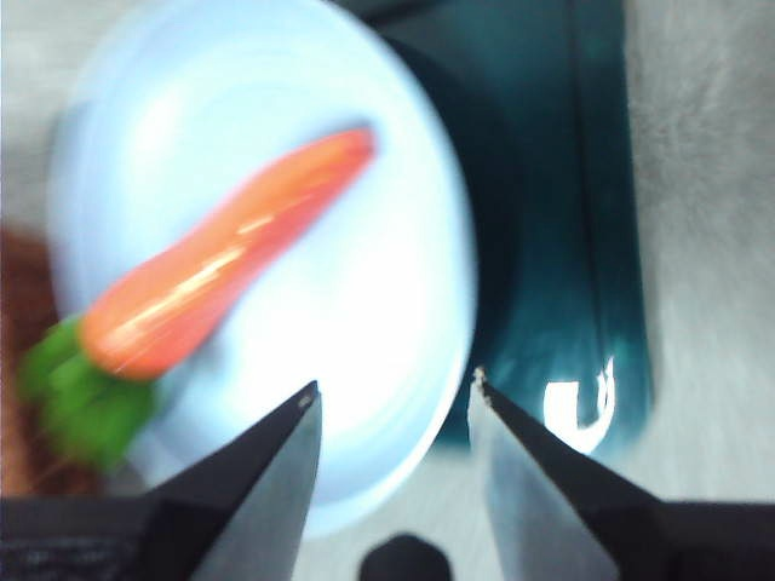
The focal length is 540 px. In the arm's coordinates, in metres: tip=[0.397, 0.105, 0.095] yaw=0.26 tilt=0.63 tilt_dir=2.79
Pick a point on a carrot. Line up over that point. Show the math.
Carrot: at (162, 309)
Going straight down, the gripper lands at: (512, 370)
Gap right in the image ≈ -0.130 m
Gap up in the image ≈ 0.018 m
Image right, in the arm's axes = (cos(yaw), sin(yaw)) = (cos(0.26), sin(0.26)) = (0.966, 0.257)
Image up, in the arm's axes = (-sin(yaw), cos(yaw)) = (-0.257, 0.966)
Move = gap right × image right + gap up × image up = -0.130 × (0.966, 0.257) + 0.018 × (-0.257, 0.966) = (-0.130, -0.016) m
Target = tip + move = (0.397, 0.105) + (-0.130, -0.016) = (0.267, 0.089) m
Distance to move = √((-0.130)² + (-0.016)²) = 0.131 m
Lined up before the move (within 0.02 m)? 0.131 ≥ 0.02, so no
